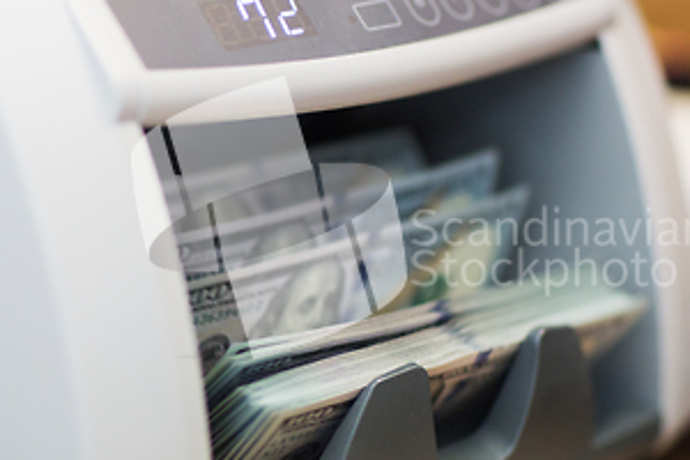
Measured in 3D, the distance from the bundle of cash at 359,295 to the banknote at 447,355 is 3.5 centimeters.
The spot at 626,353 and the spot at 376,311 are 12.6 centimeters apart.
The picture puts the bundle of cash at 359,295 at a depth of 52.8 centimeters.
